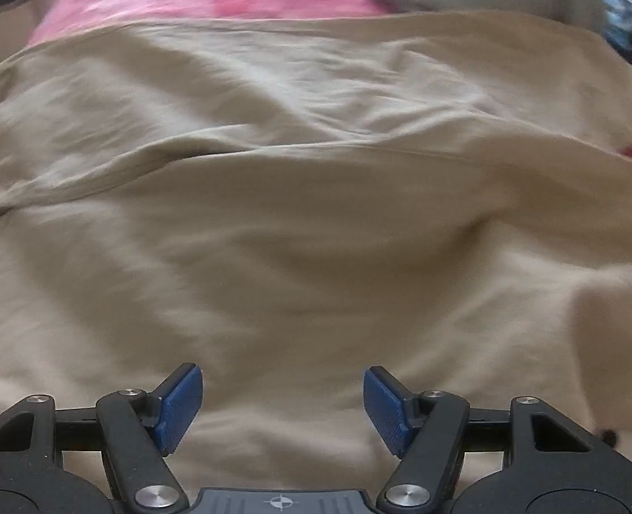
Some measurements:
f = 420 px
i need the depth for pixel (x=288, y=470)
Use millimeters. Number only.

153

Tell me whether pixel (x=389, y=159) is closer to the camera than pixel (x=421, y=472). Return a boolean.

False

Compute the depth of pixel (x=610, y=89) in camera coordinates. Use millimeters. Number only.

353

Depth estimate for pixel (x=152, y=220), please. Use millimeters. Number only.

213

For this image, determine the depth of pixel (x=29, y=206). Use millimeters. Number only.

221

I want to know how far pixel (x=421, y=472) is from pixel (x=320, y=258). Use millimeters. Number only.

145

